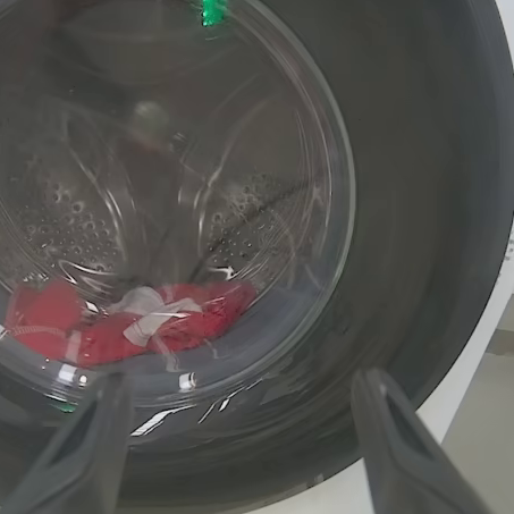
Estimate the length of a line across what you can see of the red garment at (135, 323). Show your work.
Real span ≈ 18.5 cm
Endpoints: (7, 322), (230, 324)
Apparent span = √((230 - 7)² + (324 - 322)²) = 223 px
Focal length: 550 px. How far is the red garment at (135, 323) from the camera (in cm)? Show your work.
Distance = focal length × real span / apparent span = 550 × 18.5 / 223 = 45.6 cm
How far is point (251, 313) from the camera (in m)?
0.475
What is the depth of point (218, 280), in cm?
49.5
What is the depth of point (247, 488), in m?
0.432
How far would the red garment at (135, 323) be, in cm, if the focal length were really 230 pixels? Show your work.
Distance = focal length × real span / apparent span = 230 × 18.5 / 223 = 19.1 cm
